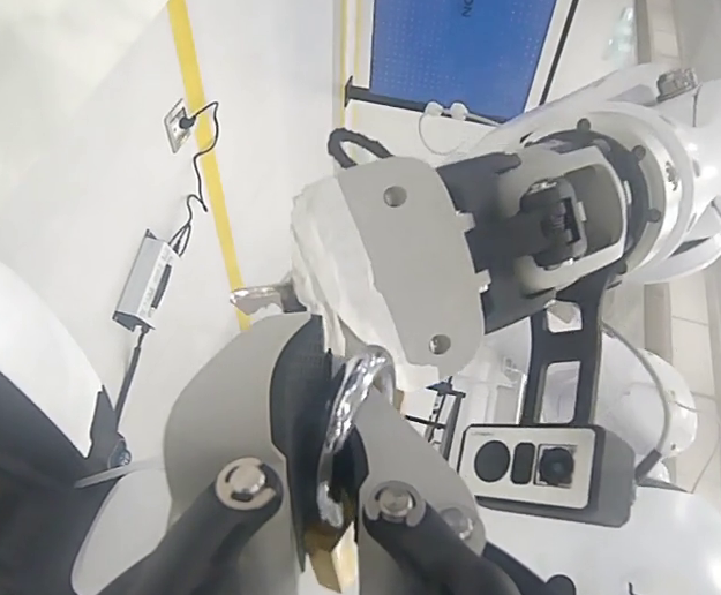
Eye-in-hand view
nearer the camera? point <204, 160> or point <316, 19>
point <204, 160>
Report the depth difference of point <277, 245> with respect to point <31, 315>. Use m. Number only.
2.14
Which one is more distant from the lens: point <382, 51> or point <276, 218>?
point <382, 51>
